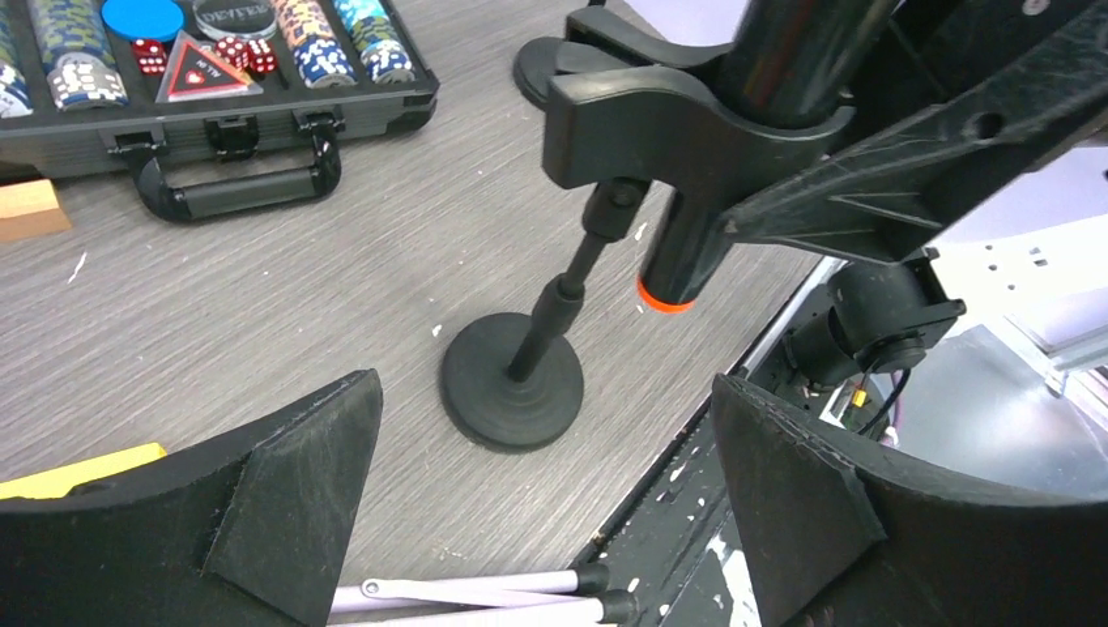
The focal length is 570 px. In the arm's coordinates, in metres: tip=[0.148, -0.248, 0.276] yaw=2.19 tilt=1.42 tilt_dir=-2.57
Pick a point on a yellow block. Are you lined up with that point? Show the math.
Yellow block: pixel (47, 483)
Going straight down, the gripper lands at: (419, 541)
Error right in the picture ≈ -0.201 m
Error up in the picture ≈ 0.014 m
Picture right, in the arm's axes = (cos(yaw), sin(yaw)) = (cos(2.19), sin(2.19)) = (-0.580, 0.814)
Picture up, in the arm's axes = (-sin(yaw), cos(yaw)) = (-0.814, -0.580)
Move = error right × picture right + error up × picture up = -0.201 × (-0.580, 0.814) + 0.014 × (-0.814, -0.580) = (0.105, -0.172) m
Target = tip + move = (0.148, -0.248) + (0.105, -0.172) = (0.253, -0.420) m
Distance to move = √(0.105² + (-0.172)²) = 0.202 m
Lined up (within 0.02 m)? 0.202 ≥ 0.02, so no
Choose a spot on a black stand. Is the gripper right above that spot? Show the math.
Black stand: pixel (514, 379)
Going straight down, the gripper lands at: (419, 541)
Error right in the picture ≈ 0.052 m
Error up in the picture ≈ 0.111 m
Picture right, in the arm's axes = (cos(yaw), sin(yaw)) = (cos(2.19), sin(2.19)) = (-0.580, 0.814)
Picture up, in the arm's axes = (-sin(yaw), cos(yaw)) = (-0.814, -0.580)
Move = error right × picture right + error up × picture up = 0.052 × (-0.580, 0.814) + 0.111 × (-0.814, -0.580) = (-0.121, -0.022) m
Target = tip + move = (0.148, -0.248) + (-0.121, -0.022) = (0.027, -0.270) m
Distance to move = √((-0.121)² + (-0.022)²) = 0.123 m
Lined up (within 0.02 m)? 0.123 ≥ 0.02, so no
